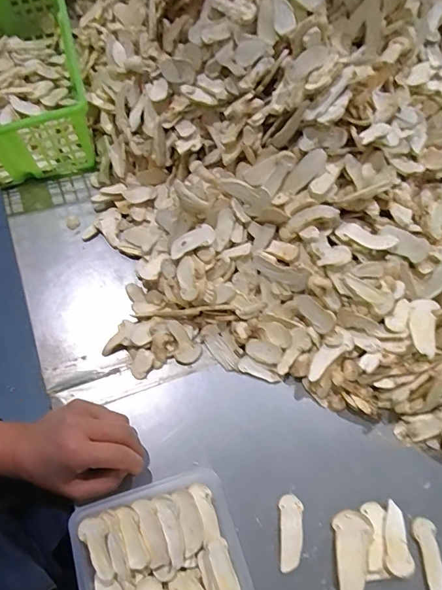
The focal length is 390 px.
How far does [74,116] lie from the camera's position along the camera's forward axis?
1.569 ft

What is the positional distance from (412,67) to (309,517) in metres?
0.553

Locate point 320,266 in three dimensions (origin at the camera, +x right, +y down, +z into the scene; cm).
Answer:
(10.2, -2.7, 42.4)

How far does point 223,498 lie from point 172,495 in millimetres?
57

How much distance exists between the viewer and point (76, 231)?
0.502 m

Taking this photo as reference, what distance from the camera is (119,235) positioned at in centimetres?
50.1

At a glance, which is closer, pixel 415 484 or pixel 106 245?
pixel 415 484

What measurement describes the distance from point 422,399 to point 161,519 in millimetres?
290

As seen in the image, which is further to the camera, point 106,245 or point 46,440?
point 106,245

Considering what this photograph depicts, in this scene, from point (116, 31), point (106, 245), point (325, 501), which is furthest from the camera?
point (116, 31)

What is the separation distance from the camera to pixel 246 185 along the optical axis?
1.460 feet

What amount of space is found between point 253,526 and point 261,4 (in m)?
0.532

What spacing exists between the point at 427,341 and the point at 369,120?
0.238 m

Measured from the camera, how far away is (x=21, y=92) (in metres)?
0.560

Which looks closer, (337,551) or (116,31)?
(337,551)

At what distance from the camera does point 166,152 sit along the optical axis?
0.503m

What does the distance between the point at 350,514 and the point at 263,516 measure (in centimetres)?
8.3

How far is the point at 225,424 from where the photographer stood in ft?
1.348

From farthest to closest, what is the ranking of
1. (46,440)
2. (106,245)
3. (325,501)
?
(106,245), (325,501), (46,440)

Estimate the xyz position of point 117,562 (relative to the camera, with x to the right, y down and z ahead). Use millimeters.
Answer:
(-93, 242, 320)

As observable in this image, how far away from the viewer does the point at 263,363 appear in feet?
1.409

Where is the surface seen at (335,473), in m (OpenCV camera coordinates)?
(0.115, 0.184, 0.392)

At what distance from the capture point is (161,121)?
1.612ft
